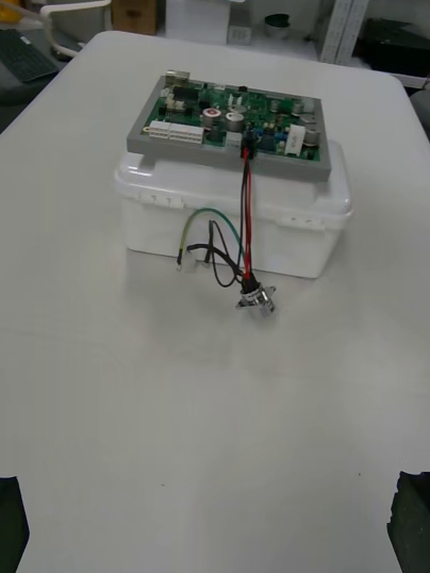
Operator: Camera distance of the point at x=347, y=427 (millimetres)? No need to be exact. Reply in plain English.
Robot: The distance from the camera to the point at x=347, y=427 is 373 mm.
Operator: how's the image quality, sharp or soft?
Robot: It's a bit soft and grainy, with fine detail on the board hard to make out.
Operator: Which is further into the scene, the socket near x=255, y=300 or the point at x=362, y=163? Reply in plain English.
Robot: Comparing the point at x=362, y=163 and the socket near x=255, y=300, the more distant object is the point at x=362, y=163.
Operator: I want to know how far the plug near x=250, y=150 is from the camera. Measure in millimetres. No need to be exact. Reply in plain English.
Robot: The plug near x=250, y=150 sits 390 mm from the camera.
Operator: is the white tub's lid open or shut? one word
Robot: Shut
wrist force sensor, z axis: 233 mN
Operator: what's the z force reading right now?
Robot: 233 mN
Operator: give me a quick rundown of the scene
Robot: A green circuit board in a grey frame sits on top of a white plastic tub on a pale table. A bundle of wires hangs from the board down to a metal connector in front of the tub. Dark gripper fingers show at the lower corners, and there's some clutter in the background.
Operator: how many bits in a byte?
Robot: Eight bits
